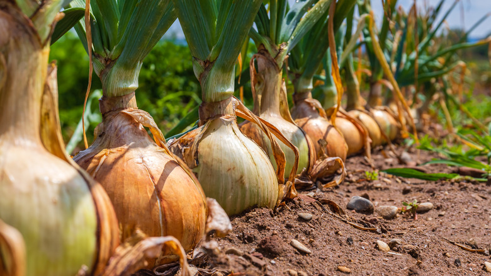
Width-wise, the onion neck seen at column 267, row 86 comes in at 2.4 cm.
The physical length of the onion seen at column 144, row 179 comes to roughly 10.9 cm.
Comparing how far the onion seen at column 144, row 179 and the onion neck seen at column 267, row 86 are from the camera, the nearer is the onion.
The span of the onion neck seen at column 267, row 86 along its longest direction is 5.6 cm.
